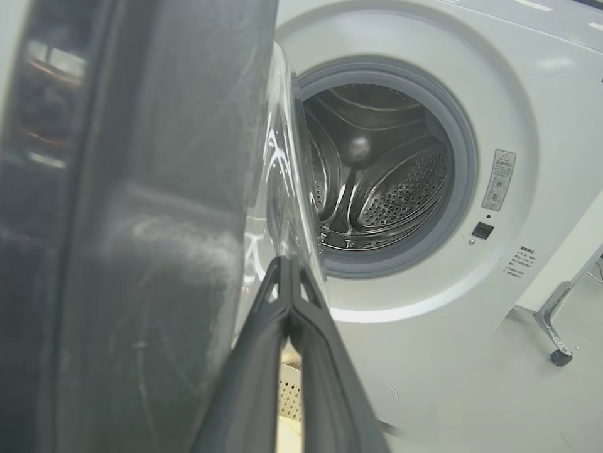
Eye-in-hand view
How far does the surface at (524, 61) sit from the surface at (418, 339)?
[A] 0.419 m
[B] 0.175 m
[C] 0.648 m
[D] 0.271 m
[A]
distance camera the surface at (573, 278)
[A] 1.076 m
[B] 2.306 m
[C] 10.583 m
[D] 4.940 m
[A]
What's the distance to the surface at (527, 94) from the camera position?
[A] 0.361 m
[B] 0.243 m
[A]
Which is farther away in this picture, the surface at (418, 339) or the surface at (544, 85)?
[A] the surface at (544, 85)
[B] the surface at (418, 339)
[B]
Less than 0.2 m from the camera: is that where the surface at (321, 48) is?
[A] No
[B] Yes
[A]
